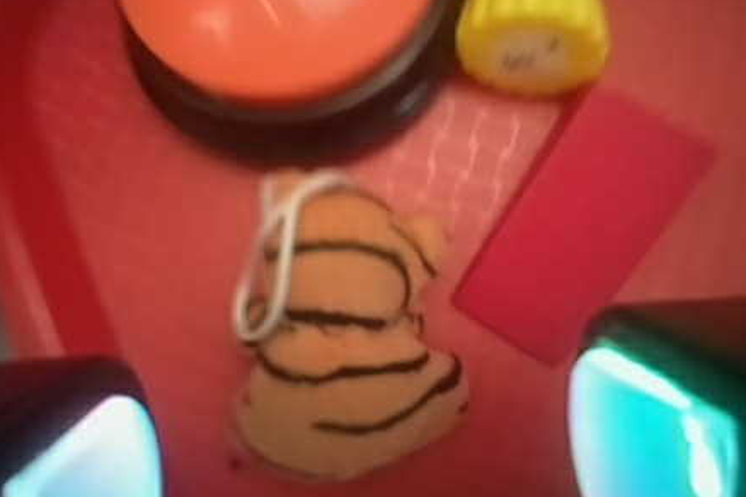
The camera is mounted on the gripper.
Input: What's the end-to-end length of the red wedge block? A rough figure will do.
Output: ~59 mm.
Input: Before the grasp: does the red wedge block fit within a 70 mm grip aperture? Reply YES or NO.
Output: YES.
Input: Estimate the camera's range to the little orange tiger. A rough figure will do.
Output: ~106 mm.
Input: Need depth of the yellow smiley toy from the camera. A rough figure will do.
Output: ~114 mm.
